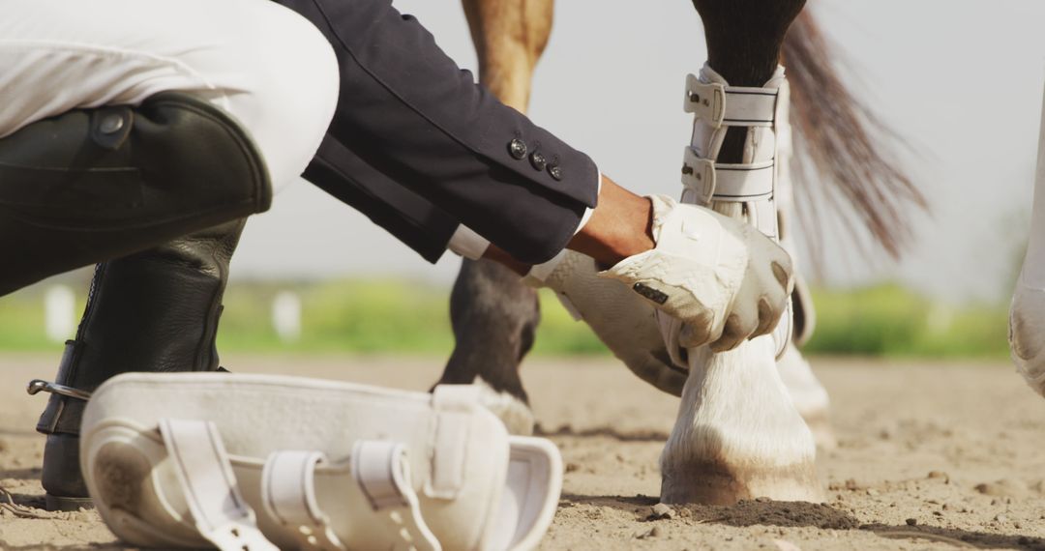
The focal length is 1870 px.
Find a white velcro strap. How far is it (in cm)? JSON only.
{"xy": [451, 438], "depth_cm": 123.0}
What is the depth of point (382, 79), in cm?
138.5
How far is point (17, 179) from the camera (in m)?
1.274
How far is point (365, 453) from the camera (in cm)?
122.8
